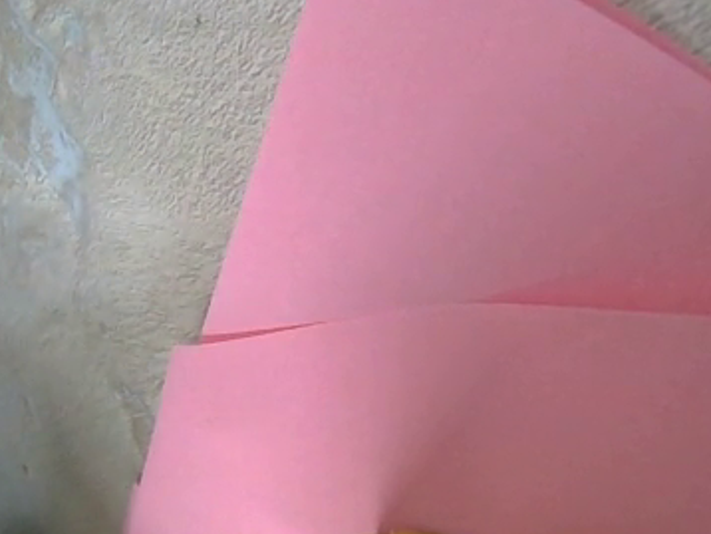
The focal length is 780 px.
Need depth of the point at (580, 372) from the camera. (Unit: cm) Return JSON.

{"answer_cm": 6.8}

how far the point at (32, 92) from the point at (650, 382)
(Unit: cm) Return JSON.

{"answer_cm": 9.1}

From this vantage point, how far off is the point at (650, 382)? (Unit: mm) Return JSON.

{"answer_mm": 64}

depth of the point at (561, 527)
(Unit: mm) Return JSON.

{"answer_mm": 74}

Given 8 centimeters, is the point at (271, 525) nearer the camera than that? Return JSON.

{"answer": false}

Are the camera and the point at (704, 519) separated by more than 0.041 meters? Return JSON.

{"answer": true}

